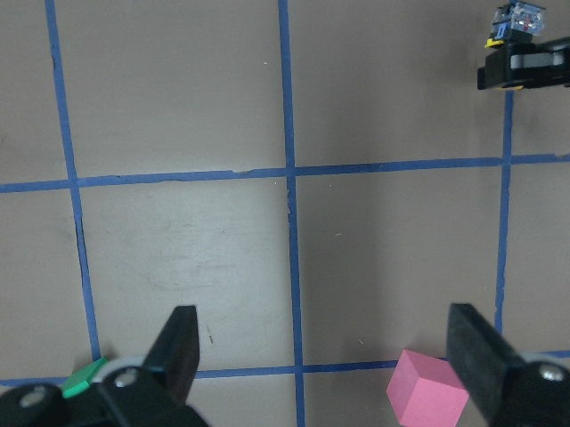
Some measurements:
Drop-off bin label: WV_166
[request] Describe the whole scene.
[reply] A grey surface is divided by blue lines into large rectangles, most of them empty. A pink block sits at the lower right beside a dark gripper finger, and a green object is partly hidden by the other finger at the lower left. At the upper right, a black part reaches in from the edge next to a small dark and yellow object.
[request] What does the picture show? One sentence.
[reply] A gripper's dark fingers are above a grey surface marked with a blue grid, with a few small colourful objects near the edges.
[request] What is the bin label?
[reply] The bin label is WV_166.
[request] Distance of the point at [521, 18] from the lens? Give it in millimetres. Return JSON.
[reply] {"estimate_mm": 344}
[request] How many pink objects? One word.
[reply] One
